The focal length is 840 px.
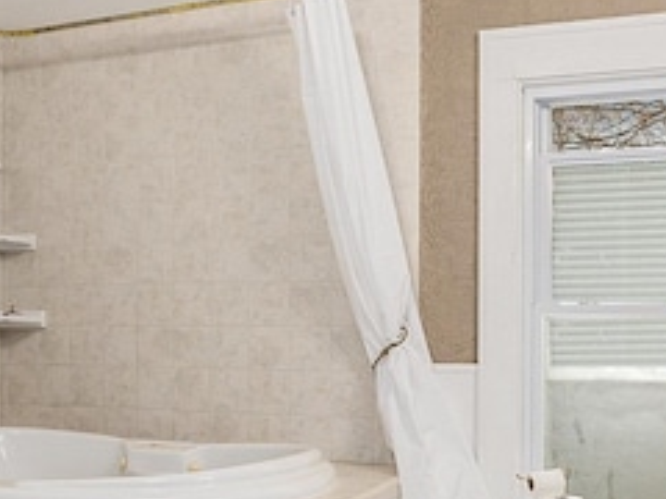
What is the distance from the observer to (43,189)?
3.47 meters

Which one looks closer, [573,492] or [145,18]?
[573,492]

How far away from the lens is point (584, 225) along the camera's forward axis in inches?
110

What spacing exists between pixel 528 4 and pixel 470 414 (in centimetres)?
137

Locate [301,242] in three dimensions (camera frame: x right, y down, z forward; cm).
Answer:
(-11, -1, 303)

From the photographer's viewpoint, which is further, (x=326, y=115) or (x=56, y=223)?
(x=56, y=223)

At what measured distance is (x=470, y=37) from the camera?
2912 mm

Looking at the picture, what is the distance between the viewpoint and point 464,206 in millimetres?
2844

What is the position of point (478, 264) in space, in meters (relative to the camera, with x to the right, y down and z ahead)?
(0.49, 0.06, 2.80)

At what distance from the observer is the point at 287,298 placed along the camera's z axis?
3022mm

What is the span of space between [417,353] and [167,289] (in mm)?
1139

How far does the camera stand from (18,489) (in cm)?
192

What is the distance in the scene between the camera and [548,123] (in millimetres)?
2872

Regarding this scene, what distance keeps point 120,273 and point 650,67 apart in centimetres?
202

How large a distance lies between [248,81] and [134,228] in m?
0.71

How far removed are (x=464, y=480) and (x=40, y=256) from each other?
6.50 ft

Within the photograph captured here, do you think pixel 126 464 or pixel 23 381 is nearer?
pixel 126 464

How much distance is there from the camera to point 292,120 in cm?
309

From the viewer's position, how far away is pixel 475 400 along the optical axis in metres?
2.75

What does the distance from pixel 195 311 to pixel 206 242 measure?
26 cm

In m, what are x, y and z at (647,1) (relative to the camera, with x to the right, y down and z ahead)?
(0.99, -0.77, 2.73)
